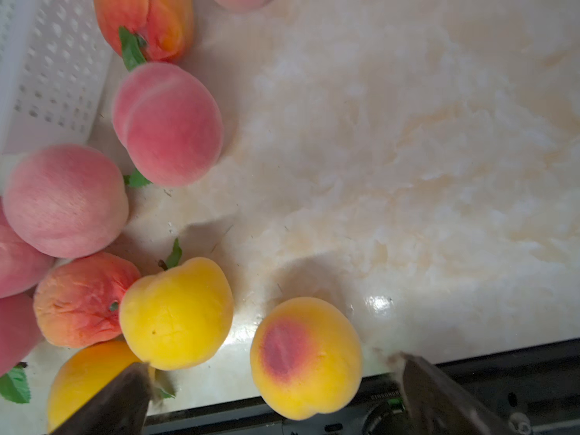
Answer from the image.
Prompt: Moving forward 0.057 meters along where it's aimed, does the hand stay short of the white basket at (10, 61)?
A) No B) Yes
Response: B) Yes

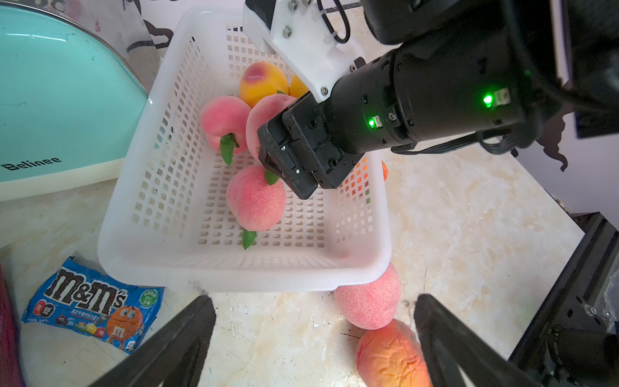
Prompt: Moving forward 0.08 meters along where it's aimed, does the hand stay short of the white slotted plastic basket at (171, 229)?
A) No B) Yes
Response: B) Yes

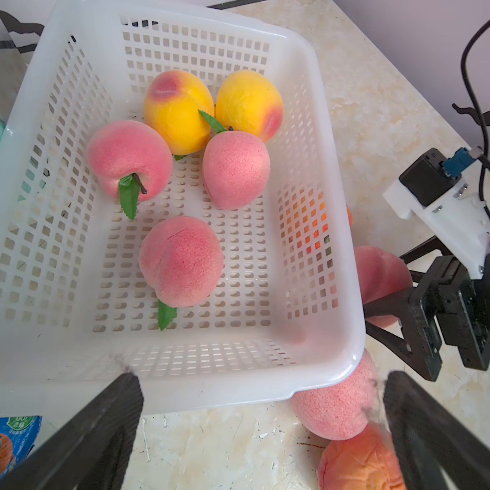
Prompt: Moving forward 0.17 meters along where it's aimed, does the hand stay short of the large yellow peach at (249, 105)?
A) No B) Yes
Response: B) Yes

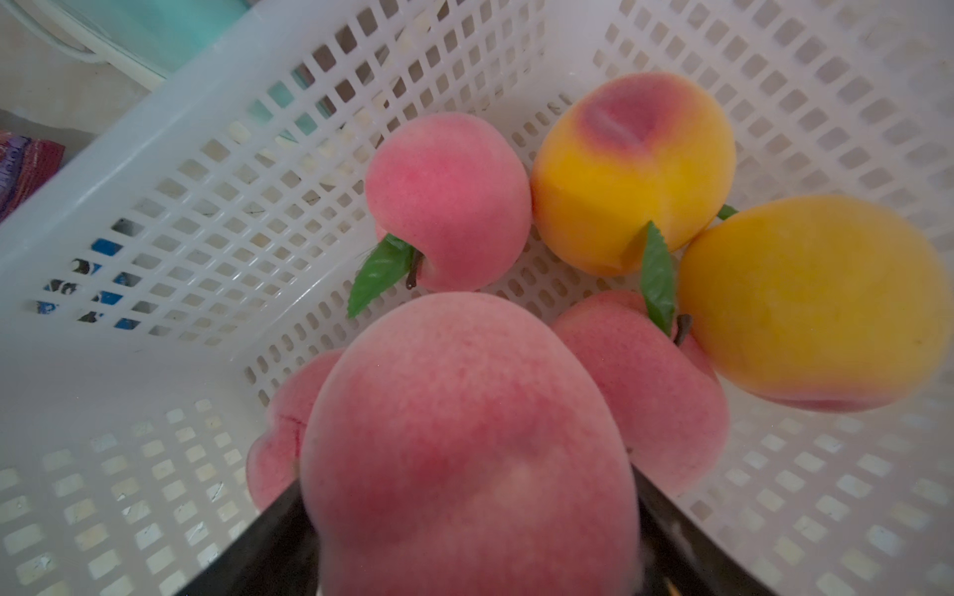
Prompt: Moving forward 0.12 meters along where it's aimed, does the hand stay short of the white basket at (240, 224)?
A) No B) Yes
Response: A) No

